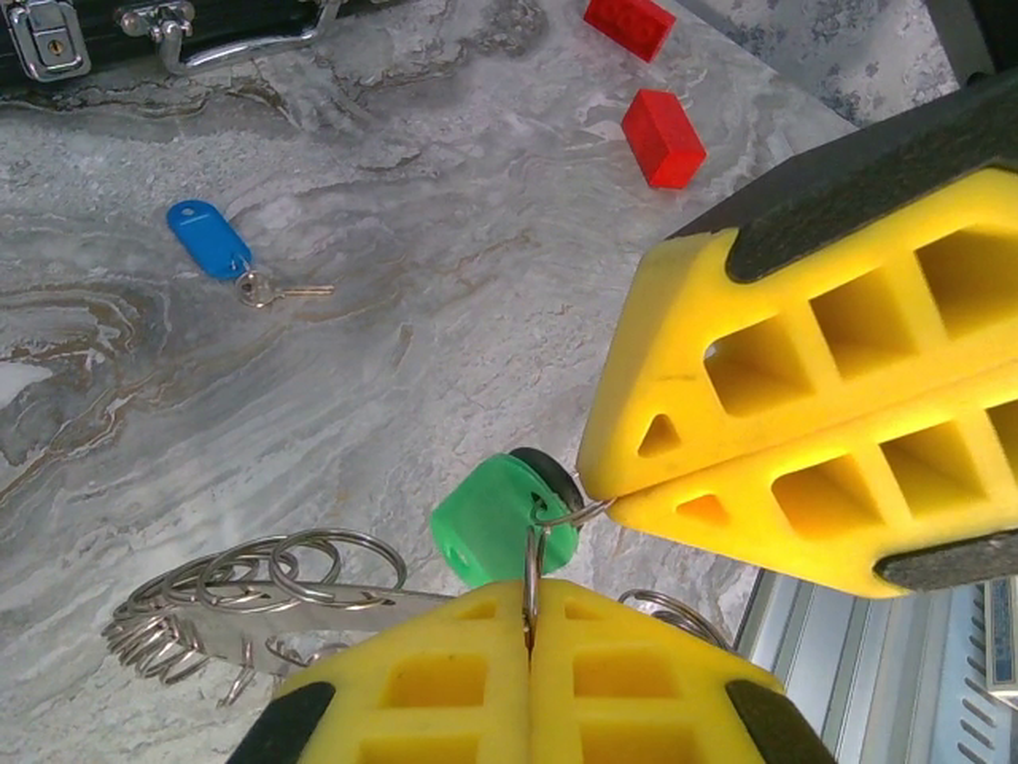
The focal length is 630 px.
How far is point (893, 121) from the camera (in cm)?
6.7
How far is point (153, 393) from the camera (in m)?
0.242
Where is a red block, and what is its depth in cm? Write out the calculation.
Position in the image: (659, 131)
Edge pixels: (638, 93), (685, 183)
Span in pixels = √((685 − 638)² + (183 − 93)²) = 102 px
Real span ≈ 6.7 cm
Distance from the camera = focal length × real span / span in pixels = 630 × 6.7 / 102 = 41.4 cm
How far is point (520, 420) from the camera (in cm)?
28.9
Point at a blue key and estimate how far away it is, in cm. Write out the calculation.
Position in the image: (210, 239)
Edge pixels: (189, 254), (228, 224)
Span in pixels = √((228 − 189)² + (254 − 224)²) = 49 px
Real span ≈ 2.2 cm
Distance from the camera = focal length × real span / span in pixels = 630 × 2.2 / 49 = 28.3 cm
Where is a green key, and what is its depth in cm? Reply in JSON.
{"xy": [497, 541], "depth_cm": 11.1}
